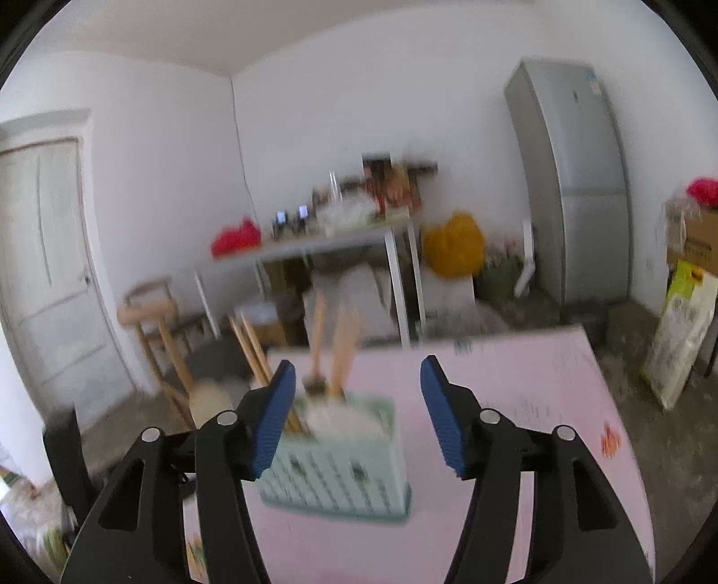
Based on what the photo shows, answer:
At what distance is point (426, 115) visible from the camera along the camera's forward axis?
1745mm

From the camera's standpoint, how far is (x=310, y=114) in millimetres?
2015

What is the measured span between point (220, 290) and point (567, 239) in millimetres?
2491

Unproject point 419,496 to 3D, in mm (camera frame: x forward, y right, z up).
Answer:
(243, 71, -221)

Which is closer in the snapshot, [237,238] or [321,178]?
[237,238]

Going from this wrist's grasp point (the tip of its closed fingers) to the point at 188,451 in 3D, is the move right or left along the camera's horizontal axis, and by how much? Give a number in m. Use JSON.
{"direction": "left", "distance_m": 0.050}

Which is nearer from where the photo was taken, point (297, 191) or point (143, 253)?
point (143, 253)

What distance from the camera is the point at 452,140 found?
1753 mm

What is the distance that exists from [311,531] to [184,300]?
1971mm

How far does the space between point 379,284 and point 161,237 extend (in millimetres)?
1562

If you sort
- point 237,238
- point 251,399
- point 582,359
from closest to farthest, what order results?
1. point 251,399
2. point 582,359
3. point 237,238

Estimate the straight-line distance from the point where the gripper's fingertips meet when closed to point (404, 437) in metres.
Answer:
0.270

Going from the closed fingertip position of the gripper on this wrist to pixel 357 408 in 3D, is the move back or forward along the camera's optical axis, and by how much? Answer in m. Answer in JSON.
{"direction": "forward", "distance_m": 0.074}

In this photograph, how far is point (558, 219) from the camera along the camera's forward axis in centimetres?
128.2

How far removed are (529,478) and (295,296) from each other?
1.570 metres

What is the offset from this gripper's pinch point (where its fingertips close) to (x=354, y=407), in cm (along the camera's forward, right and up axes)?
(7.4, -0.2, -4.9)

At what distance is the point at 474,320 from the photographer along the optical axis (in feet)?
4.052

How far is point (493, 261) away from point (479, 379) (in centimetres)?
150.9

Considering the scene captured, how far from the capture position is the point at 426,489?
25.0 cm

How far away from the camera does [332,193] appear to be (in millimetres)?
1443

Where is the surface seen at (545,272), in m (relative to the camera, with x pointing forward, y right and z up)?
(1.615, 1.338, 0.175)

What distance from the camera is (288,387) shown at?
10.3 centimetres

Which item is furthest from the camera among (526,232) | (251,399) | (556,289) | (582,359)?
(526,232)

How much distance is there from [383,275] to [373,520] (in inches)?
56.70

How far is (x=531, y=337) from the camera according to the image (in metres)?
0.476

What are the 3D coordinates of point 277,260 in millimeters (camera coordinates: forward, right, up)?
(1942, -570, 267)

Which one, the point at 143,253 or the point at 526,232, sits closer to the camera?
the point at 143,253
